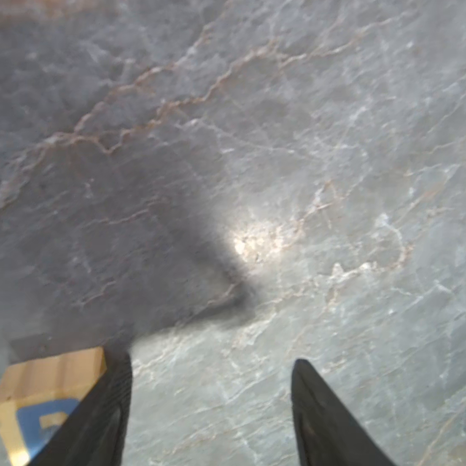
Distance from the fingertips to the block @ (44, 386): 5 cm.
